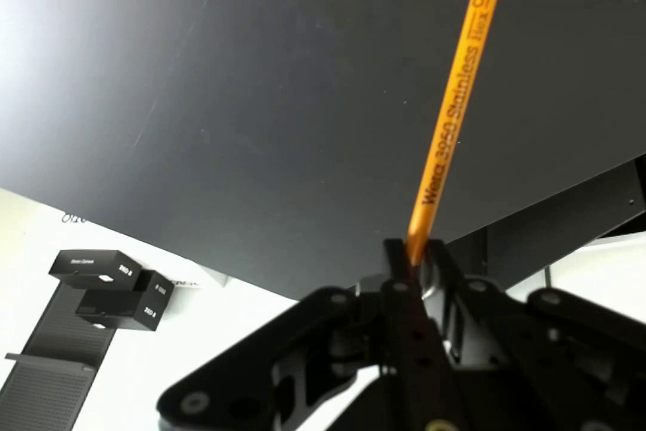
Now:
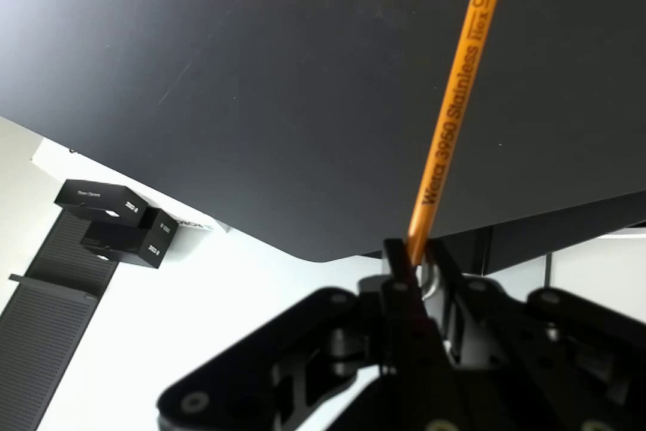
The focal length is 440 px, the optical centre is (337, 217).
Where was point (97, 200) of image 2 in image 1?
[90, 267]
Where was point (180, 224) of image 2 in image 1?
[175, 284]
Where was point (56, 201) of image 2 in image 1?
[50, 272]
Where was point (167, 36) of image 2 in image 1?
[132, 75]
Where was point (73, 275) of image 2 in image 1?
[70, 348]
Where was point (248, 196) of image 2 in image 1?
[232, 235]
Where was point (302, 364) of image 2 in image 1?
on the gripper
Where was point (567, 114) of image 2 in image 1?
[513, 102]
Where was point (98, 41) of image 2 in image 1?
[70, 90]
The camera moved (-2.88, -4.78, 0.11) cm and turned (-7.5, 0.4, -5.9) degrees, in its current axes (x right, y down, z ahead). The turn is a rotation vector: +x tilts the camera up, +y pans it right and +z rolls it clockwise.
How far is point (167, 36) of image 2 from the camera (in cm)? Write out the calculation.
Same point in image 1: (132, 75)
Lens distortion: small
Corrected for the turn = (132, 75) rotated by (7.5, -0.4, 5.9) degrees = (136, -15)
Disparity in y = -15 - 36 = -51 px
Pixels from centre = -15 - 217 = -232 px
Depth = (focal length × move down - pixels from centre × move ahead) / disparity = (440 × (-4.78) - (-232) × 0.11) / (-51) = (-2103.2 - (-25.52)) / (-51) = -2077.68 / (-51) = 40.7 cm
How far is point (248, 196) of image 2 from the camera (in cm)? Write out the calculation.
Same point in image 1: (232, 235)
Lens distortion: small
Corrected for the turn = (232, 235) rotated by (7.5, -0.4, 5.9) degrees = (230, 166)
Disparity in y = 166 - 196 = -30 px
Pixels from centre = 166 - 217 = -51 px
Depth = (focal length × move down - pixels from centre × move ahead) / disparity = (440 × (-4.78) - (-51) × 0.11) / (-30) = (-2103.2 - (-5.61)) / (-30) = -2097.59 / (-30) = 69.9 cm
